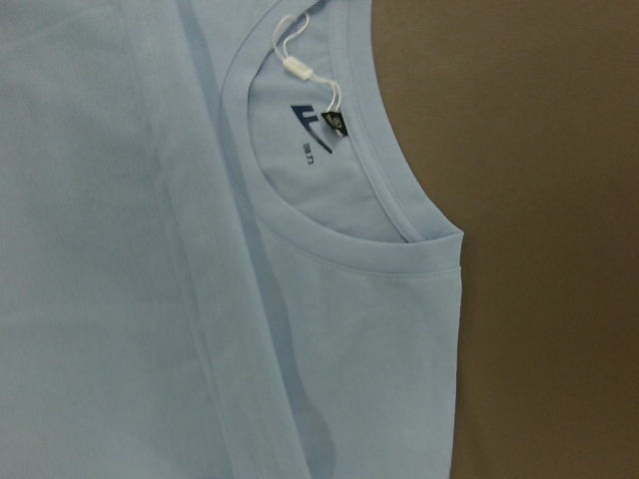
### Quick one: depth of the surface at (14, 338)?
0.260 metres

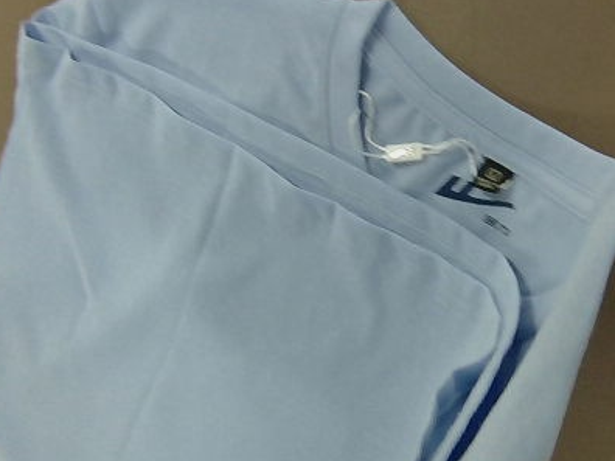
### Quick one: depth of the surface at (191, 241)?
0.397 metres

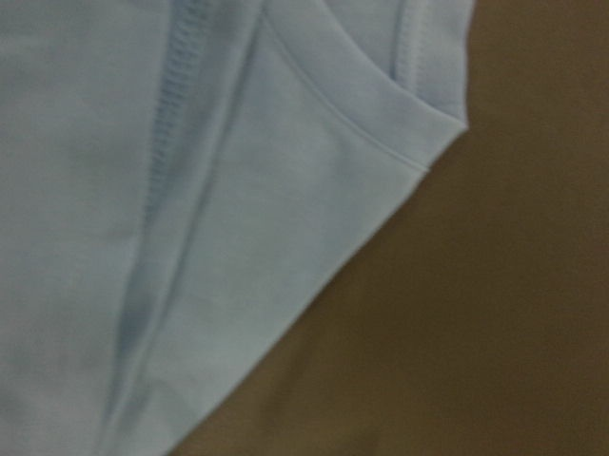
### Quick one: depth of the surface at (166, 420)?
0.149 metres

